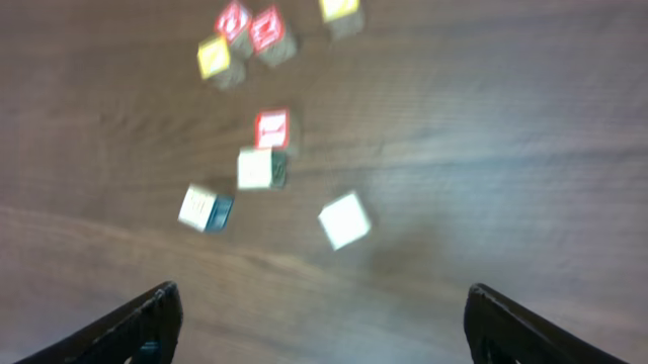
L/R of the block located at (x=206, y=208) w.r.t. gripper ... Left.
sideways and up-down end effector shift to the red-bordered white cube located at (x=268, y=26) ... Left by 4.7 centimeters, up by 7.5 centimeters.
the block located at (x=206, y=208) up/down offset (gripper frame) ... Down by 6.9 centimeters.
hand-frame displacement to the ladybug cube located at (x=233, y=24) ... Left by 8.1 centimeters, up by 7.7 centimeters, forward by 25.5 centimeters.
